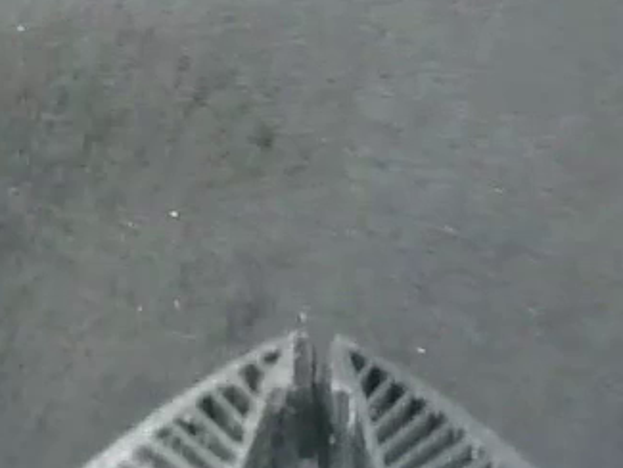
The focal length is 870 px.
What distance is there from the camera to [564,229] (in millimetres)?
249

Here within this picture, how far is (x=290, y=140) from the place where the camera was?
26.7 cm

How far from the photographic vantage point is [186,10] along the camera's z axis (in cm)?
28.7

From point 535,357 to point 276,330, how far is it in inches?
2.87

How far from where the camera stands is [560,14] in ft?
0.891

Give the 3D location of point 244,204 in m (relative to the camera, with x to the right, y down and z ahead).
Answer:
(-0.020, -0.009, 0.262)

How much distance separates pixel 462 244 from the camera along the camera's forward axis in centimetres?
25.1

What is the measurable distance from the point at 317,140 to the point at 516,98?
0.206ft

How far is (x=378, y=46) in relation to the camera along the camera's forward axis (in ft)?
0.900

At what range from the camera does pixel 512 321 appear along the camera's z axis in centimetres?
24.2

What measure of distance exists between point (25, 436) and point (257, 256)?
81 mm

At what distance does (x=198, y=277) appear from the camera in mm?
256

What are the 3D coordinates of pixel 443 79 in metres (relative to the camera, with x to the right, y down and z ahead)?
(0.041, -0.048, 0.268)

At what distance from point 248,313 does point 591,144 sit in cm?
11.4

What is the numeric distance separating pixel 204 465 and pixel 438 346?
0.488ft

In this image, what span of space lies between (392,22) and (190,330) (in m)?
0.116

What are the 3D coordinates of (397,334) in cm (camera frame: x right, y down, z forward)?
(2.4, 2.8, 24.4)

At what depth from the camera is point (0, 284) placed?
0.263m
